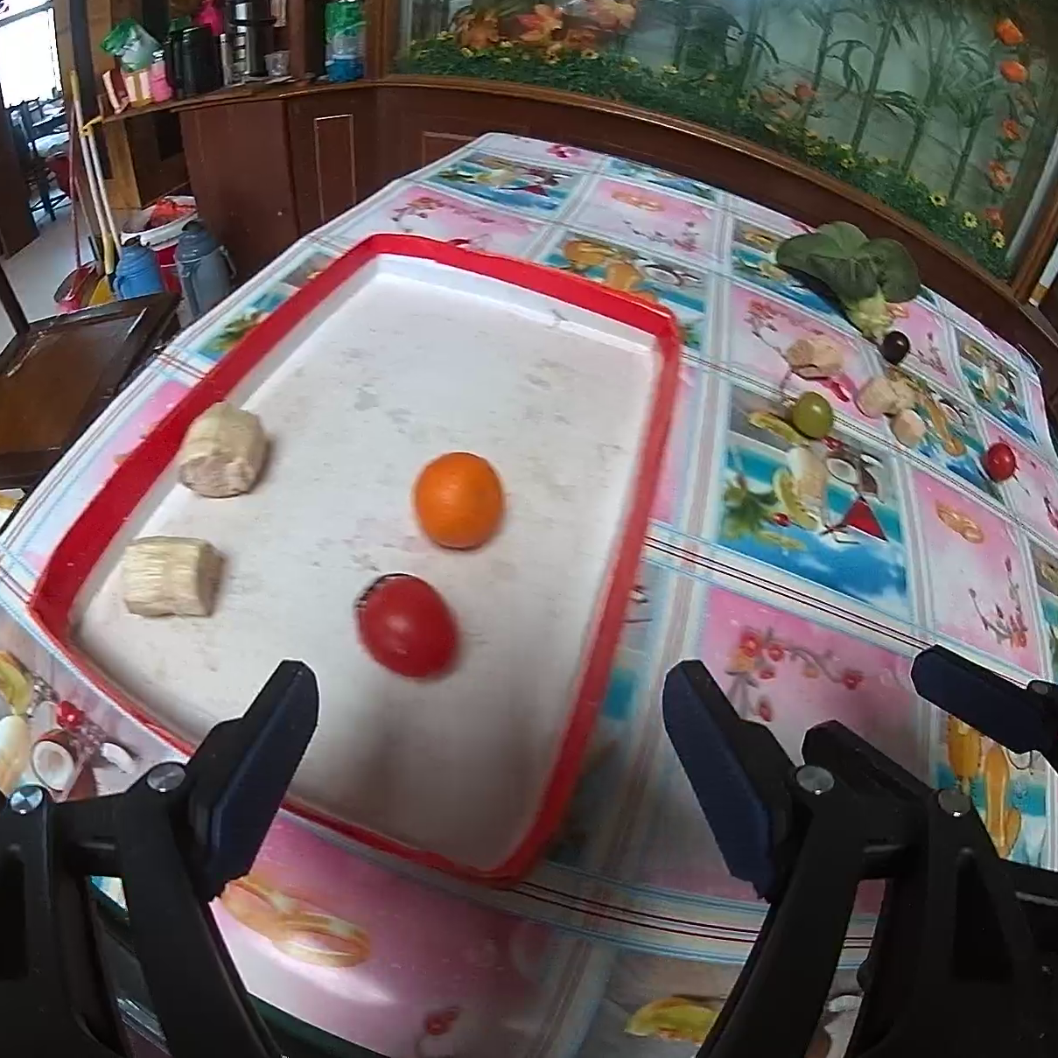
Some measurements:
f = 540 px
Suppose the right side of the image were blacked out. Would the pale chunk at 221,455 be hidden?
no
If a robot correctly reported which side of the green fruit at 814,416 the pale chunk is on, what did it report, left or right?
left
Measuring each object's horizontal distance from the right edge of the image, which is closer, the green fruit at 814,416 or the orange at 459,502?
the green fruit
Trimming the picture strip by strip from its top, does the tomato at 406,625 survive longer than the pale chunk?
yes
